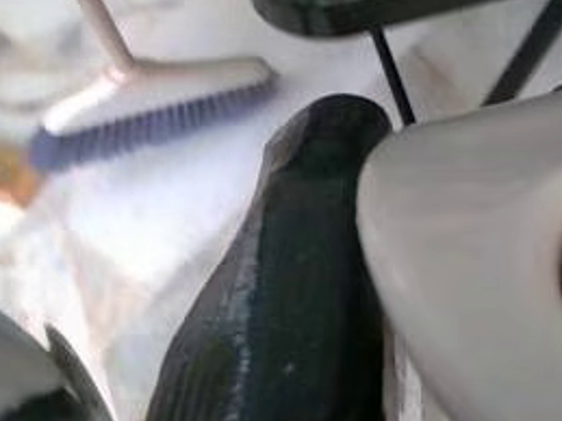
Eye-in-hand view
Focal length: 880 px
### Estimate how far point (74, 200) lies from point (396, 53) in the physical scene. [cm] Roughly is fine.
41

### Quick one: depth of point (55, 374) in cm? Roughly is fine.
52

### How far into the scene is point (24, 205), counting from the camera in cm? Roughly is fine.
103

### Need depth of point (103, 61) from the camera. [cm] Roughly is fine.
114

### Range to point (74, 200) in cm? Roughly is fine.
104

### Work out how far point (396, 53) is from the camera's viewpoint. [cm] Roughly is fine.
103

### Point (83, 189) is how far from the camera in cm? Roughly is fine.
104

